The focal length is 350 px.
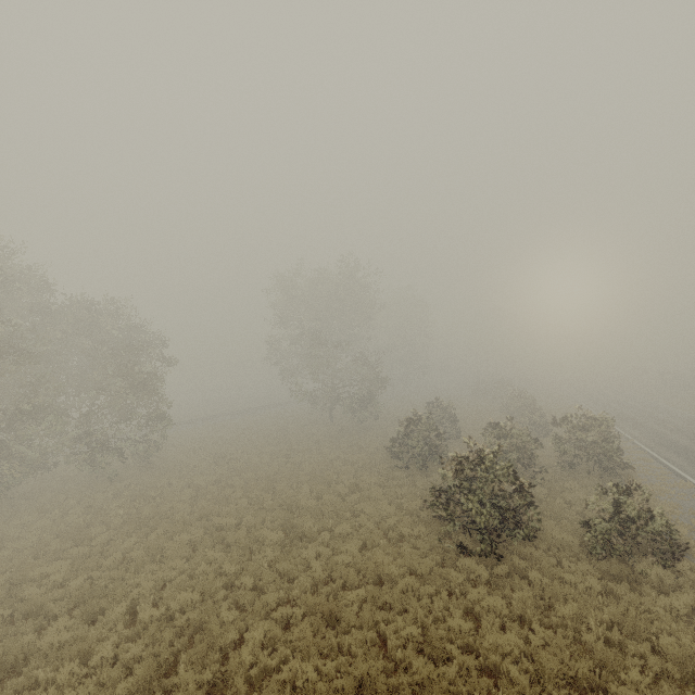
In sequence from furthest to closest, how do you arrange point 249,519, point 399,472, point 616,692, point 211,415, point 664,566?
point 211,415 → point 399,472 → point 249,519 → point 664,566 → point 616,692

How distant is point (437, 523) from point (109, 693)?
10600mm

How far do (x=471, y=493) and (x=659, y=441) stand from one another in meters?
20.2

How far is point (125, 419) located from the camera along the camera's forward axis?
23156 millimetres

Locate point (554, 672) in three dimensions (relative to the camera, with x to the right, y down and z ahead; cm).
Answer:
(422, 663, 709)

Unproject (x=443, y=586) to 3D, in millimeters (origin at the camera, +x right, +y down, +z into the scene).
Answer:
(2809, 6998, 10156)

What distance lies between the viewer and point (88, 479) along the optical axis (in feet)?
72.9

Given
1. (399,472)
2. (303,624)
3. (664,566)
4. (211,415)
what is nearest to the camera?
(303,624)

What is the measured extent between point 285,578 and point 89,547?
29.5 feet

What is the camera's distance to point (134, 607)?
1048cm

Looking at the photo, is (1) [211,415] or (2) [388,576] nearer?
(2) [388,576]

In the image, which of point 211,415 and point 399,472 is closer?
point 399,472

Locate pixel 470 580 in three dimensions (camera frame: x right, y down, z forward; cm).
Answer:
(388, 733, 1094)

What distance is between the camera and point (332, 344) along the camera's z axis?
1221 inches

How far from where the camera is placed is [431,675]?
23.4 feet

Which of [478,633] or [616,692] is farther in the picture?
[478,633]

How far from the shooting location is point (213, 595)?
10625mm

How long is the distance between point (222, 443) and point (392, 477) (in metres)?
17.8

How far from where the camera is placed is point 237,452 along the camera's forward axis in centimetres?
2698

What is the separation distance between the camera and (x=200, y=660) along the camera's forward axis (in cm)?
791

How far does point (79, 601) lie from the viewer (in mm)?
10523

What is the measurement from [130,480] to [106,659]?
14626mm
